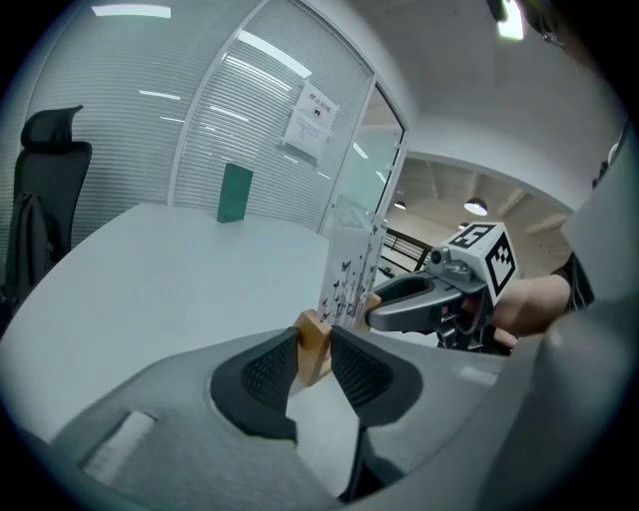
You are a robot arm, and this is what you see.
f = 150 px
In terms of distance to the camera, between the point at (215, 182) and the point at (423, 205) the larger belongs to the point at (423, 205).
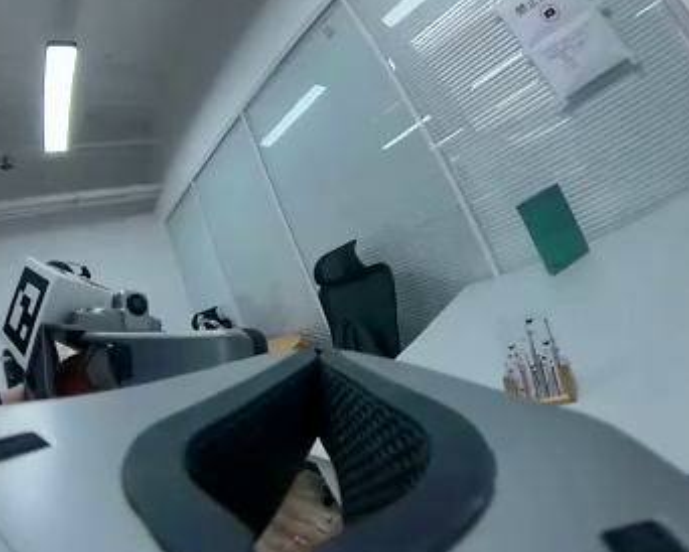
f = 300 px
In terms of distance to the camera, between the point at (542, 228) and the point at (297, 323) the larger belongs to the point at (297, 323).
